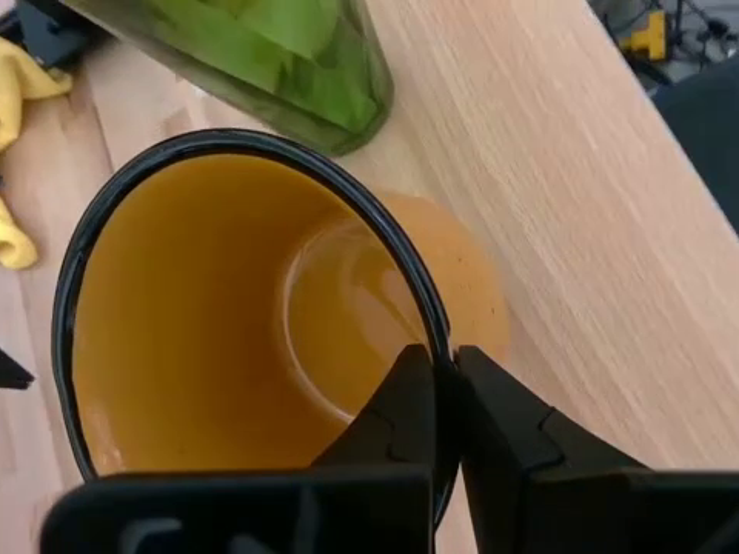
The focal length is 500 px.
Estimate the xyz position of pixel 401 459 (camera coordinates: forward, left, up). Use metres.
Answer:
(0.061, -0.004, -0.022)

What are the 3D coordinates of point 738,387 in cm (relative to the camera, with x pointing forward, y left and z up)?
(18.3, -14.3, -4.3)

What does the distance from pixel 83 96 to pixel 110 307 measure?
1.682 feet

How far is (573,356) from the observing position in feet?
0.677

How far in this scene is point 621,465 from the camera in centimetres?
5.9

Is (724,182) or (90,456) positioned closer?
(90,456)

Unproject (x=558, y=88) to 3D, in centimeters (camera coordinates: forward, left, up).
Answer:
(22.7, -8.7, 8.7)

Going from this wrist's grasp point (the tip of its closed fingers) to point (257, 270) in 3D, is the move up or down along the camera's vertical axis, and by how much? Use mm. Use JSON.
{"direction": "up", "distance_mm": 21}

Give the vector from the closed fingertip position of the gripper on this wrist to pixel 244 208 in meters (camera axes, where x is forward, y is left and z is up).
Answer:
(0.035, 0.053, 0.038)

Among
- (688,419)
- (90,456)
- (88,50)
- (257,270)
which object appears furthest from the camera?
(88,50)

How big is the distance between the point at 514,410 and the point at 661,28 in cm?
119.6

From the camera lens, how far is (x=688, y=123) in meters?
0.611

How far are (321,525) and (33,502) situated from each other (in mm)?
563

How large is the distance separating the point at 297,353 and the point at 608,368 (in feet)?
0.418

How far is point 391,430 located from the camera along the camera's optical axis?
6.9cm

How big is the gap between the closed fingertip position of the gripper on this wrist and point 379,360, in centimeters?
5.3

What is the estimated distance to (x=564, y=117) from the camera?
0.224 m

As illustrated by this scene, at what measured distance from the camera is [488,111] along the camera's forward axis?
0.237 metres

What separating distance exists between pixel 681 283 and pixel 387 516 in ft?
0.668

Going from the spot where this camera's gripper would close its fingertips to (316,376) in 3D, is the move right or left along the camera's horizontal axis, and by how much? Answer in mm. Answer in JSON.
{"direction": "left", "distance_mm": 36}

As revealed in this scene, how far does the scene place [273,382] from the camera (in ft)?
0.539

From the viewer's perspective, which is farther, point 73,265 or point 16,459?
point 16,459

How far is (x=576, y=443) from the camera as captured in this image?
0.064 metres

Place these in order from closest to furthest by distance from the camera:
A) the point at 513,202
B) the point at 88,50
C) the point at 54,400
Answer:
the point at 513,202, the point at 54,400, the point at 88,50

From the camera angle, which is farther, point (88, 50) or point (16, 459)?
point (88, 50)

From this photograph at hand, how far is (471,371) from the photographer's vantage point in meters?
0.091

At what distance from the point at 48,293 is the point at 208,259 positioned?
1.482ft
